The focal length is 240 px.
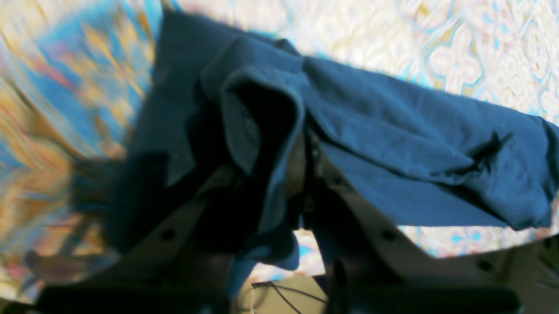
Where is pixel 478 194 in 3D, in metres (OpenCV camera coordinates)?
(0.196, 0.035, 0.237)

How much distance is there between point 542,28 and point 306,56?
362 mm

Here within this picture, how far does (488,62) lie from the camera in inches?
10.70

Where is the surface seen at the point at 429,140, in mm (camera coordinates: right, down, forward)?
(128, -17, 207)

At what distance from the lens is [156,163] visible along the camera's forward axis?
0.142 metres

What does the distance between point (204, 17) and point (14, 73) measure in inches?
4.45

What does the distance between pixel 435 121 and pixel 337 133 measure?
0.102m

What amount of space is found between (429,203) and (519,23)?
0.884ft

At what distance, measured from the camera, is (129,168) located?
14.4 centimetres

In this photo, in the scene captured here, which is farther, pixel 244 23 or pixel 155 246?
pixel 244 23

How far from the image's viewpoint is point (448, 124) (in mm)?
217

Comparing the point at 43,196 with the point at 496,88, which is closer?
the point at 43,196

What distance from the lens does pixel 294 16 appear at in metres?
0.184

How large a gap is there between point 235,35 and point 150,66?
0.061 metres

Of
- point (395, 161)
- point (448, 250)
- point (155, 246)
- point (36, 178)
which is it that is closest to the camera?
point (155, 246)

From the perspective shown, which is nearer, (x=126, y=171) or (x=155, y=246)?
(x=155, y=246)

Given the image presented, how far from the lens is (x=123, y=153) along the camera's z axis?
0.149m

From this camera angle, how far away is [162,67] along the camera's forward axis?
0.146m

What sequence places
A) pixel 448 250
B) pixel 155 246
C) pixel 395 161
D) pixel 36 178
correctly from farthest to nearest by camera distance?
pixel 448 250 > pixel 395 161 > pixel 36 178 > pixel 155 246

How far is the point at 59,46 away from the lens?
13.6 centimetres

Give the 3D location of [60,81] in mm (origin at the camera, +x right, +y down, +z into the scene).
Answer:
(-131, -46, 137)

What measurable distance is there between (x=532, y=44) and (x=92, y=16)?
0.470m

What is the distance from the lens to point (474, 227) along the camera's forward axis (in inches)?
10.50
